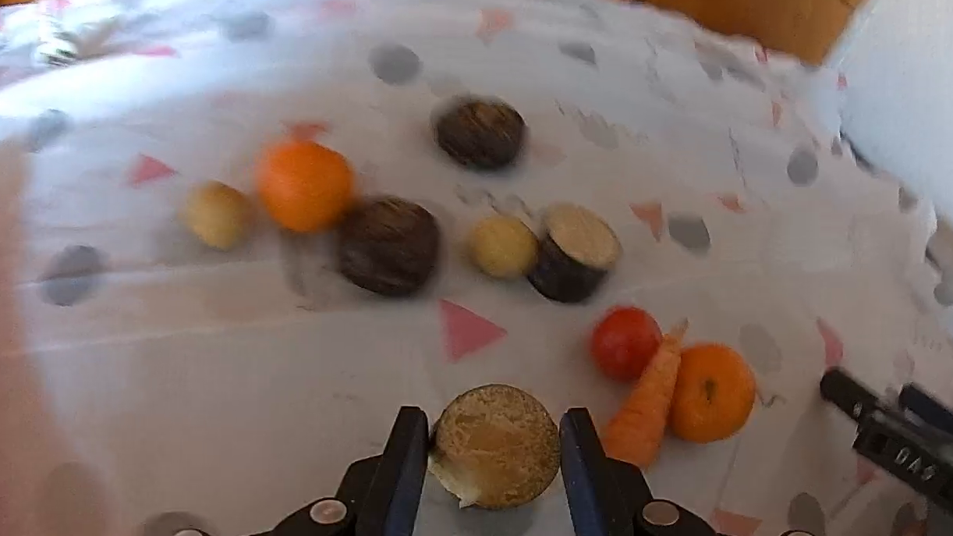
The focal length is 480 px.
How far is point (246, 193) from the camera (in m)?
0.185
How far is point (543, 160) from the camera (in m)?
0.255
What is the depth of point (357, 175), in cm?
21.1
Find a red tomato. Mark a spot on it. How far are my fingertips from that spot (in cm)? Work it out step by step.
Where the fingertips would meet: at (490, 419), depth ≈ 13.1 cm
Red tomato: at (622, 341), depth ≈ 17.4 cm
Forward = object depth − fingertip depth = 17.4 − 13.1 = 4.3 cm
Right of the fingertips ≈ 4.9 cm
Down from the fingertips ≈ -1.7 cm
Straight-line distance = √(forward² + right² + down²) = √(4.3² + 4.9² + (-1.7)²) = 6.7 cm
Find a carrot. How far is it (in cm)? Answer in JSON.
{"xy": [635, 432], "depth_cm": 15.0}
